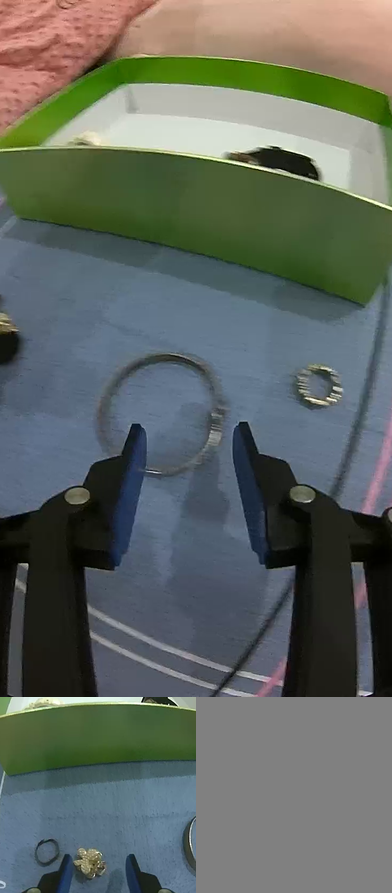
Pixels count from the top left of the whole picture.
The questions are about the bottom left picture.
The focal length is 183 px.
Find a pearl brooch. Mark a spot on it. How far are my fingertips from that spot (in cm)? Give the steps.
Where the fingertips would meet: pixel (97, 860), depth ≈ 13.1 cm
Pearl brooch: pixel (89, 861), depth ≈ 12.9 cm
Ahead = object depth - fingertip depth = 12.9 - 13.1 = -0.2 cm
Right of the fingertips ≈ -0.6 cm
Down from the fingertips ≈ 0.0 cm
Distance = √(ahead² + right² + down²) = √((-0.2)² + (-0.6)² + 0.0²) = 0.6 cm
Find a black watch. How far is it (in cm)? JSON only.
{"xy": [157, 698], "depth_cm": 21.2}
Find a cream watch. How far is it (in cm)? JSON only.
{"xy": [45, 703], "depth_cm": 15.9}
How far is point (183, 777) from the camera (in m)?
0.181
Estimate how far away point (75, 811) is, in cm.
15.6
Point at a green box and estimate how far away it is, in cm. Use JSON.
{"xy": [115, 737], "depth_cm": 14.5}
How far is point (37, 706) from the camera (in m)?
0.162
